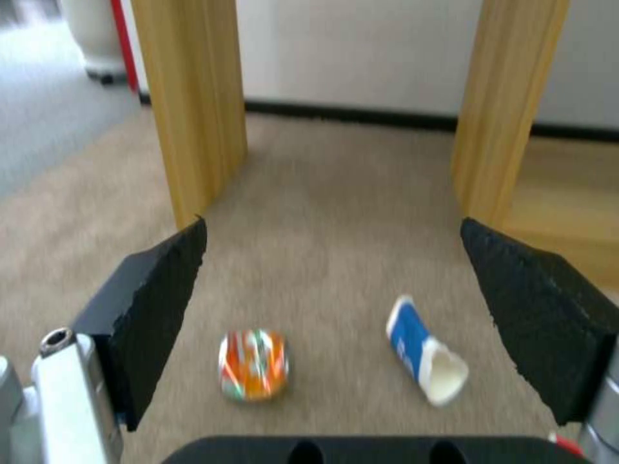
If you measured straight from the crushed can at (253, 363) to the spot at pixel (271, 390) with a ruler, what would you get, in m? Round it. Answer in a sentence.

That's roughly 0.04 m.

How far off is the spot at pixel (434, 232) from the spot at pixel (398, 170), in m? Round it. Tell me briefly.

About 0.25 m.

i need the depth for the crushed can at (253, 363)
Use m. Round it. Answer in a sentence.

I'd estimate 0.44 m.

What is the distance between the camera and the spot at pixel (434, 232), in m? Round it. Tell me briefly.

Approximately 0.70 m.

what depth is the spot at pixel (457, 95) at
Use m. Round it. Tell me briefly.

Looks like 1.06 m.

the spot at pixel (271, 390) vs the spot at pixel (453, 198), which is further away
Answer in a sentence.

The spot at pixel (453, 198) lies farther out.

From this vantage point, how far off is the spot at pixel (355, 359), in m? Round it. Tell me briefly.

0.49 m.

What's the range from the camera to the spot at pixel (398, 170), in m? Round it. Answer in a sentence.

The spot at pixel (398, 170) sits about 0.91 m away.

